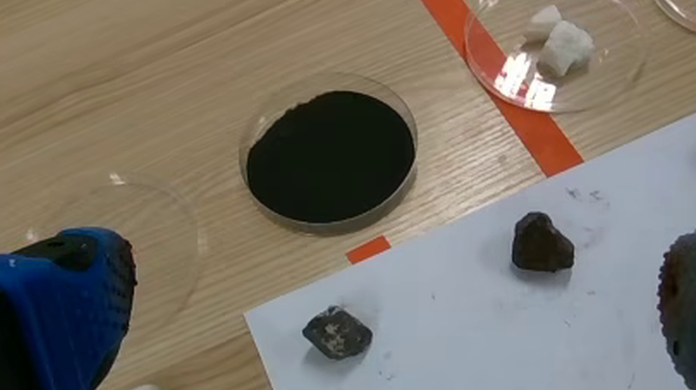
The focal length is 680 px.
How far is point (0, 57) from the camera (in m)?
0.40
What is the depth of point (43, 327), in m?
0.09
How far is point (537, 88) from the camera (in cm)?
34.3
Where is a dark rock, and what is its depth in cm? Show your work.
Position in the image: (538, 249)
Endpoints: (543, 213), (543, 270)
Apparent size = 270 - 213 = 57 px
True size ≈ 2.4 cm
Depth = focal length * true size / apparent size = 680 * 2.4 / 57 = 28.6 cm
